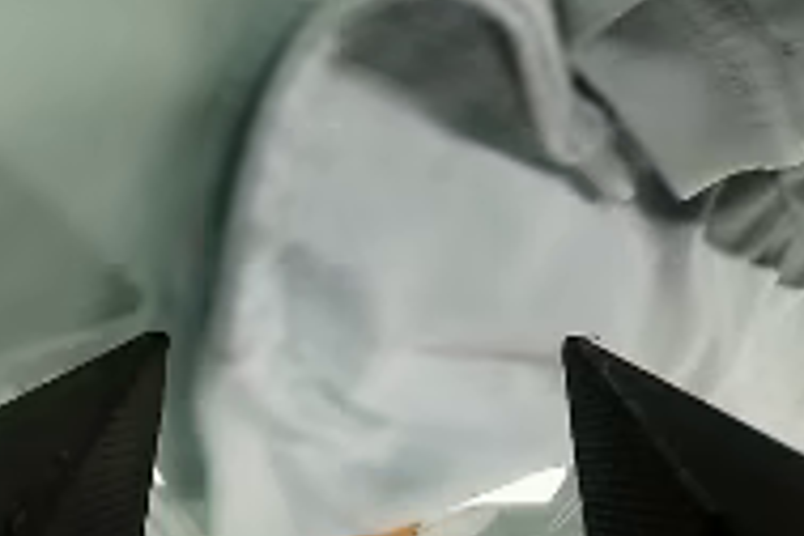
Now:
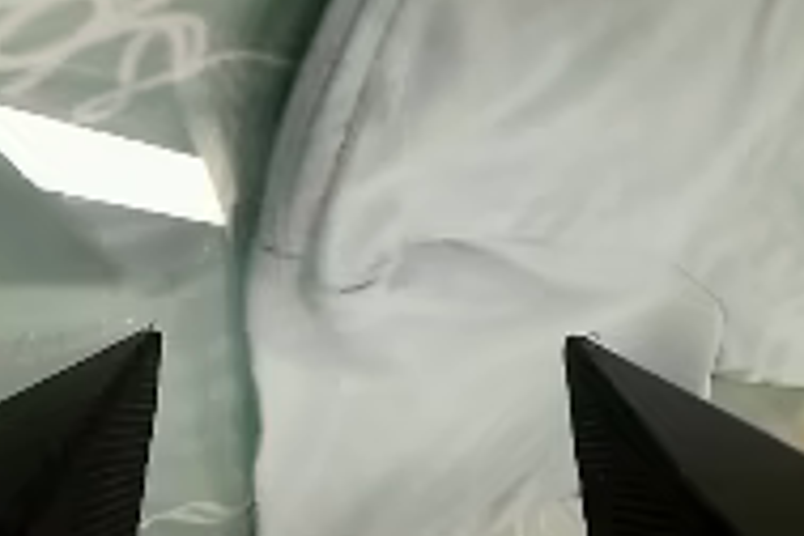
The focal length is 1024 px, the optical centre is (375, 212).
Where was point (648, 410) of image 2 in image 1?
on the gripper
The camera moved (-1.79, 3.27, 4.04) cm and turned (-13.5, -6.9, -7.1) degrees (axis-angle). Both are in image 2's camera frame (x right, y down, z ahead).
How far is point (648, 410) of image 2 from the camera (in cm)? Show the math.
In image 1: it moves with the camera, so can't triangulate
Depth ≈ 9.3 cm
